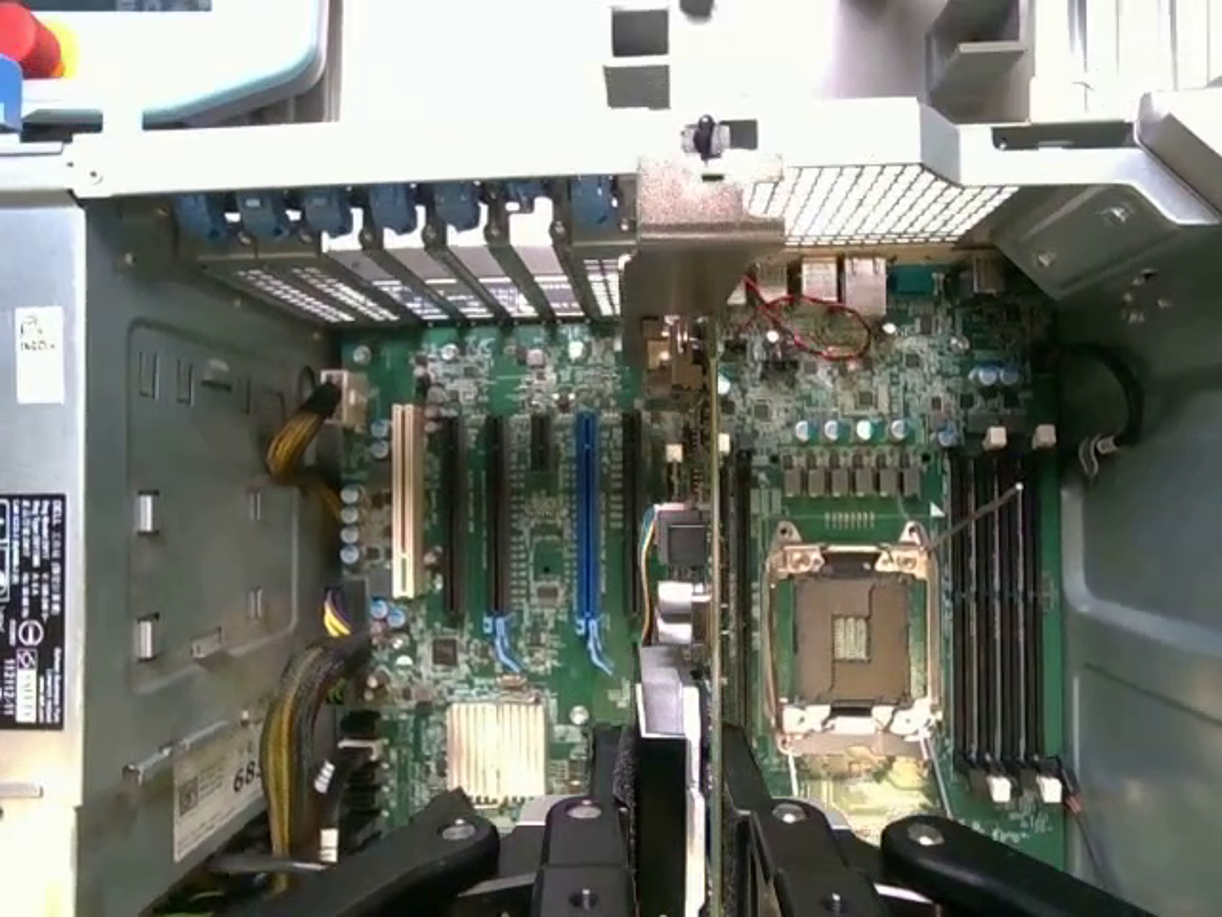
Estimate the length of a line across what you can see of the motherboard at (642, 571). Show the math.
Physical span ≈ 31.9 cm
Endpoints: (345, 578), (1057, 563)
Apparent span = √((1057 − 345)² + (578 − 563)²) = 712 px
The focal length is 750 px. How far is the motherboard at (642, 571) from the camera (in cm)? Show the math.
Distance from the camera = focal length × physical span ÷ apparent span = 750 × 31.9 ÷ 712 = 33.6 cm
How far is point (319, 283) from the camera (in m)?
0.27
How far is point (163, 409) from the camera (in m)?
0.24
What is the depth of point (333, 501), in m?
0.34
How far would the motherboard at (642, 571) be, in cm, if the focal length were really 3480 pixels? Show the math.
Distance from the camera = focal length × physical span ÷ apparent span = 3480 × 31.9 ÷ 712 = 155.9 cm
